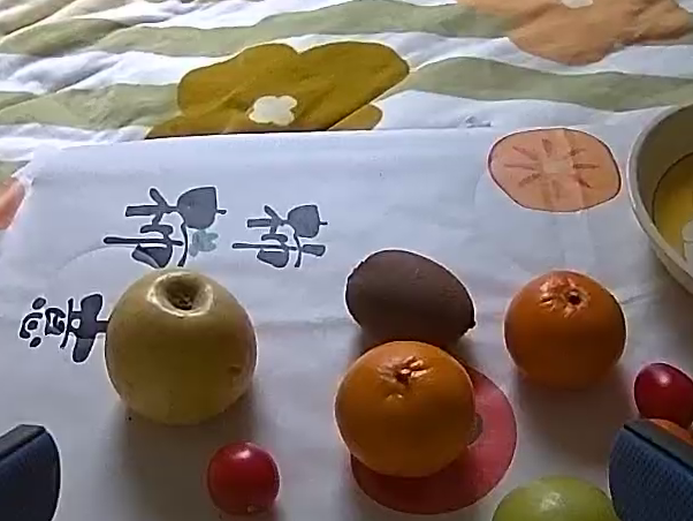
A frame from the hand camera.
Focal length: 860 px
If the yellow apple tows the kiwi behind it, which way is the pair heading in the image, right or left? Left.
Which way do you tap the kiwi, right or left in this view, to close the gap between it and the yellow apple? Left.
